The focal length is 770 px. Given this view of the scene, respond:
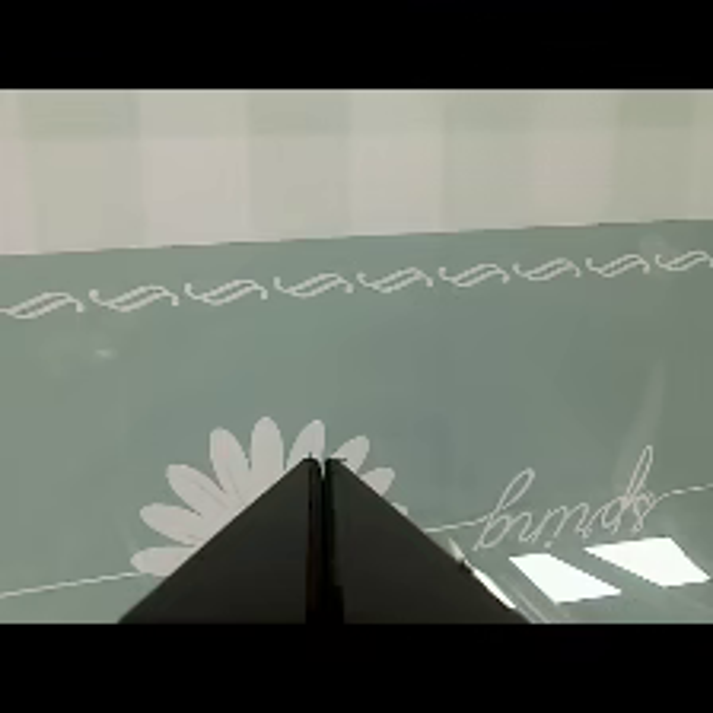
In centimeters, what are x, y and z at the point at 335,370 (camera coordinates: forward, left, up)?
(31.9, -0.2, -0.1)

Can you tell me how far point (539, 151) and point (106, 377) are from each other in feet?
0.66

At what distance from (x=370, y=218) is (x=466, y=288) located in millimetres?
53

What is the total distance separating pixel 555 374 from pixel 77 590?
22.6cm

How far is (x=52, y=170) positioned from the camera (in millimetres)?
273

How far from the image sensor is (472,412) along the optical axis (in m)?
0.34

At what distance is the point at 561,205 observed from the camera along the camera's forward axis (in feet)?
1.08

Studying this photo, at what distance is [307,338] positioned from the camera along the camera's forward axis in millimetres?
313

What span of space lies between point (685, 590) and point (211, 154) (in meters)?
0.32

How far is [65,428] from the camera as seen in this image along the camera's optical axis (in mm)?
295

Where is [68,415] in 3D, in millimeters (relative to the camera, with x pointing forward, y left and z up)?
(294, 101, -18)

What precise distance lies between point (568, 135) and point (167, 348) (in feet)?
0.62

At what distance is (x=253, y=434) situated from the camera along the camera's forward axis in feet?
1.04

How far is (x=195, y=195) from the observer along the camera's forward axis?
0.29 m

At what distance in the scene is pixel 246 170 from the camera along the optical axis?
29.1 cm

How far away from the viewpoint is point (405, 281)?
1.045 feet

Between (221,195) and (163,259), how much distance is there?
33mm

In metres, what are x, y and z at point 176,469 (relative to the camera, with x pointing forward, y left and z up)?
(0.311, 0.063, -0.041)
